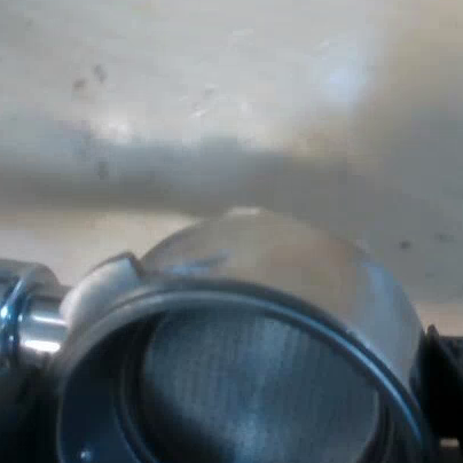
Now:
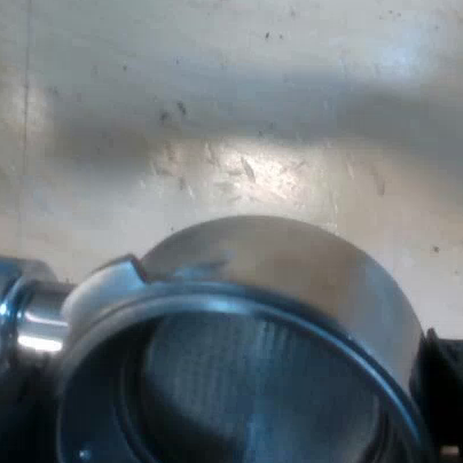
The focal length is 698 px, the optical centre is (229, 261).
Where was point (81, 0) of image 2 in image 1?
out of view
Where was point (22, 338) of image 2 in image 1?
moved
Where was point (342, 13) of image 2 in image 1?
out of view
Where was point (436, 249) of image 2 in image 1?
[406, 246]
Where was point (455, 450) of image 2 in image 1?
on the gripper
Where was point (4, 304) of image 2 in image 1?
moved
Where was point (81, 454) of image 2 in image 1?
on the gripper
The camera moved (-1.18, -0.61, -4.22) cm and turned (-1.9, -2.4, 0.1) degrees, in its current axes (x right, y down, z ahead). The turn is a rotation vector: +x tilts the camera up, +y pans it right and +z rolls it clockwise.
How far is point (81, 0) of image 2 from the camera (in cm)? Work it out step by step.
Match in image 1: out of view, so can't triangulate
Depth by eye ≈ 23.5 cm
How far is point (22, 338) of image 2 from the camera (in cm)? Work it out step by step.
Match in image 1: it moved, so can't triangulate
Depth by eye ≈ 13.0 cm
